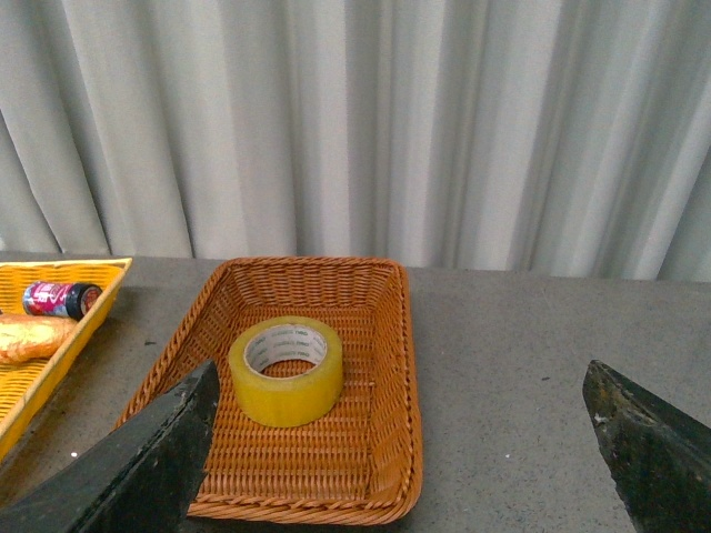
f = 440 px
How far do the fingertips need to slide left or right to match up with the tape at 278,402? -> 79 millimetres left.
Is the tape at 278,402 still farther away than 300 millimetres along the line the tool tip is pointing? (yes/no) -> No.
